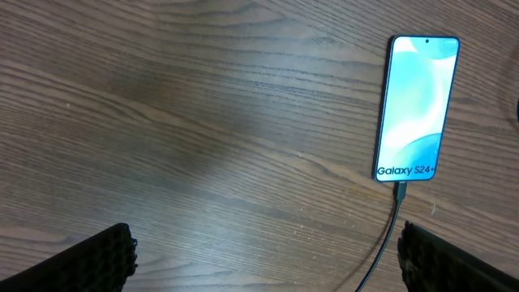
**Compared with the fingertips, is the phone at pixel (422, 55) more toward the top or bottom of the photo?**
Top.

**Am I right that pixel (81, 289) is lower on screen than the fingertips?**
Yes.

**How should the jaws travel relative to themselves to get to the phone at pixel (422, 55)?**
6.6 in right, 1.5 in up, 8.4 in forward.

